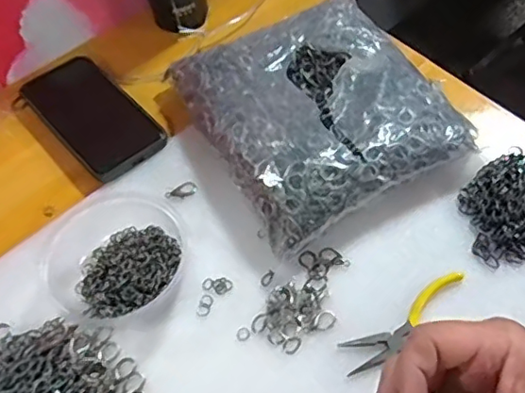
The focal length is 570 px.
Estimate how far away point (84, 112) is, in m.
0.588
